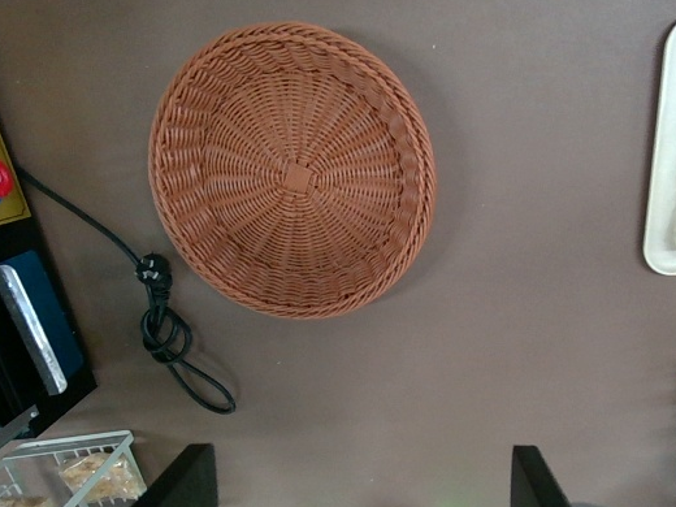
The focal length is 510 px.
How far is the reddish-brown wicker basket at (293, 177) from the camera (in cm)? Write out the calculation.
Real size: about 29.0 cm
Edge pixels: (292, 22), (292, 316)
Size in pixels = 316 - 22 = 294 px
Depth = focal length * real size / size in pixels = 510 * 29.0 / 294 = 50.3 cm
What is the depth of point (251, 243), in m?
0.574
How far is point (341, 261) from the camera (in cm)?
57.5
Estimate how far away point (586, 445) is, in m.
0.659
